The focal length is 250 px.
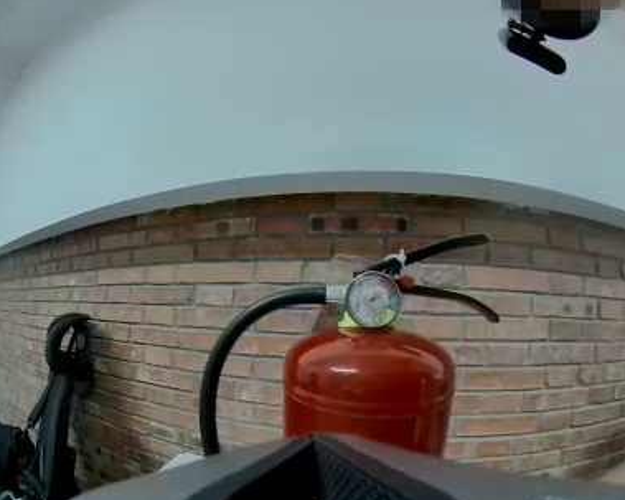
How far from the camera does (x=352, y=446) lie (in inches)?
3.17

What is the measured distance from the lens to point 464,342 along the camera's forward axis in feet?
1.585

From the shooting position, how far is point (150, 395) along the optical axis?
1.861 ft

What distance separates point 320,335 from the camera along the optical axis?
167 millimetres

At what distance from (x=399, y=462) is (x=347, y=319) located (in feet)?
0.338

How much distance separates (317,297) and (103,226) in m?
0.923

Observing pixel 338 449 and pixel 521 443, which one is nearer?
pixel 338 449

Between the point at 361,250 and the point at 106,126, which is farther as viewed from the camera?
the point at 106,126

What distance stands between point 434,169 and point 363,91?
0.714 ft

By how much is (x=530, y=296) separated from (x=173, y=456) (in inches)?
42.23

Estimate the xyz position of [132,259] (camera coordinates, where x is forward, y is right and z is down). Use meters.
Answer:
(0.677, -0.552, 0.007)

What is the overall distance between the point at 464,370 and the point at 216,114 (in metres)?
0.804

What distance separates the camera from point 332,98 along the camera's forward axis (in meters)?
0.498

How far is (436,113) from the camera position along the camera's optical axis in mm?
459

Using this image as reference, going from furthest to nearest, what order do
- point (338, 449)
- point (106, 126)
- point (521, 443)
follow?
point (106, 126), point (521, 443), point (338, 449)

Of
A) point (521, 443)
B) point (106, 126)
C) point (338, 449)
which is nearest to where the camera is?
point (338, 449)

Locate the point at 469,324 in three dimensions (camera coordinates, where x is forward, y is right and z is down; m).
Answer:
(0.492, 0.358, 0.153)

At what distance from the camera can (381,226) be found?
57.5 cm

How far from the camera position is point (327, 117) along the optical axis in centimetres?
48.9

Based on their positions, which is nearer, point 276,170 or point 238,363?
point 276,170

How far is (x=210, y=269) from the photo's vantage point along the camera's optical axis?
2.038 ft

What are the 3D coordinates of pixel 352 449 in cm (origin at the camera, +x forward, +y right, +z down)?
(7.8, 1.7, 7.9)

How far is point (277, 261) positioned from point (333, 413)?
19.21 inches
